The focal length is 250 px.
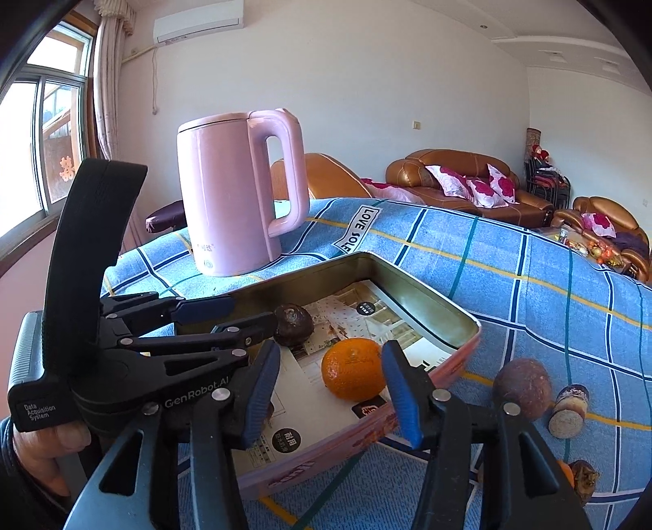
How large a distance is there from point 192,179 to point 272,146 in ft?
6.407

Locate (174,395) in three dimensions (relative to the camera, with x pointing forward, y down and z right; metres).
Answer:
(0.073, 0.043, -0.058)

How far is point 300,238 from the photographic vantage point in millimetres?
381

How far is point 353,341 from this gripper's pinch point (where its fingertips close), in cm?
3.9

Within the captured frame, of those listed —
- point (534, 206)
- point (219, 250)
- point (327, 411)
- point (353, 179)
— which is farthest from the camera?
point (534, 206)

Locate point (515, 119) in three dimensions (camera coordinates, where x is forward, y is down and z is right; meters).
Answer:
(2.349, -2.417, 2.792)

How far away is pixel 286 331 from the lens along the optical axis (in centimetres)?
19.6

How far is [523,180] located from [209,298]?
4.355 metres

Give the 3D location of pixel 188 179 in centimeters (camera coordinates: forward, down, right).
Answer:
(26.8, -13.0, -18.1)

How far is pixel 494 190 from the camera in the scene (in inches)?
78.24

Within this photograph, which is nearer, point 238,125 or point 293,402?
point 293,402

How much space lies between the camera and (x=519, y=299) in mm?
225

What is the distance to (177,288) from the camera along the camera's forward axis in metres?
0.291

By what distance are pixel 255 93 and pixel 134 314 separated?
2.240 m

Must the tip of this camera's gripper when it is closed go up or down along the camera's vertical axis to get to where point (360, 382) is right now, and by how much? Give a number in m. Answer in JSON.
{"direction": "down", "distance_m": 0.026}

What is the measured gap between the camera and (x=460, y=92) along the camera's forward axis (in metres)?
2.028

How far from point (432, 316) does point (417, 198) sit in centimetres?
144.0

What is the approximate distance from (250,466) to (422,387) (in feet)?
0.391

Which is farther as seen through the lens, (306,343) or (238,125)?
(238,125)

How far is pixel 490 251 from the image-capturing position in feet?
0.882

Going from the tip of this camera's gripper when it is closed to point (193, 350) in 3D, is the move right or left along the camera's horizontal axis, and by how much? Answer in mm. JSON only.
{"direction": "left", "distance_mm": 68}

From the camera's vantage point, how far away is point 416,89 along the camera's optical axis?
1934mm

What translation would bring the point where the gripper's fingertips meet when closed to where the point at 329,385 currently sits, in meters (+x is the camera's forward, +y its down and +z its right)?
(0.025, 0.032, -0.001)

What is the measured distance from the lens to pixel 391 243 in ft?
1.062

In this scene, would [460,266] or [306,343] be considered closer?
[306,343]

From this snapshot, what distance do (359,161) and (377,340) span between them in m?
2.326

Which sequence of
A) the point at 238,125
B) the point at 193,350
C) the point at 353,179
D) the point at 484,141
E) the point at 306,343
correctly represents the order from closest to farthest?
the point at 193,350, the point at 306,343, the point at 238,125, the point at 353,179, the point at 484,141
